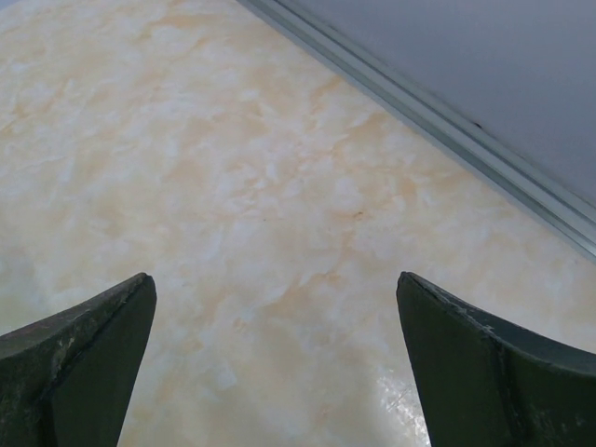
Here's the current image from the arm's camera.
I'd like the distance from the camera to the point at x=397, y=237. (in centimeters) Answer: 26 cm
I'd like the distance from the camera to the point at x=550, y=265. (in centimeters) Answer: 24 cm
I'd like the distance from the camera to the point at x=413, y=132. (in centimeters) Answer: 30 cm
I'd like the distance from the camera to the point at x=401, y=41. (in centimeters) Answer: 30 cm
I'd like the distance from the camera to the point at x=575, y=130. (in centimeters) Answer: 24 cm
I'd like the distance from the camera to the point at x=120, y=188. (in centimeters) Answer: 29 cm
